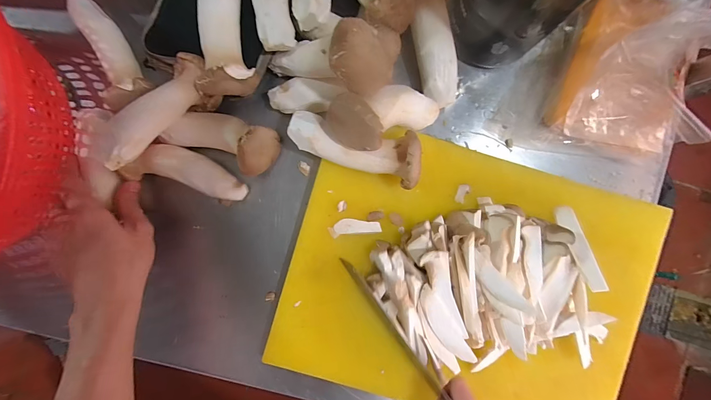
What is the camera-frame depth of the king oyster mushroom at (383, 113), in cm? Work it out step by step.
Opposite edges: (321, 125), (439, 108)
Physical size across the view ≈ 11.6 cm
Size in pixels = √((439 − 321)² + (125 − 108)²) = 119 px
Focal length ≈ 300 px
Distance from the camera = focal length × physical size / size in pixels = 300 × 11.6 / 119 = 29.2 cm
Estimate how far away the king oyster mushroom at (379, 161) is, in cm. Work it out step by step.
Opposite edges: (290, 118), (420, 164)
Physical size across the view ≈ 14.0 cm
Size in pixels = √((420 − 290)² + (164 − 118)²) = 138 px
Distance from the camera = focal length × physical size / size in pixels = 300 × 14.0 / 138 = 30.4 cm
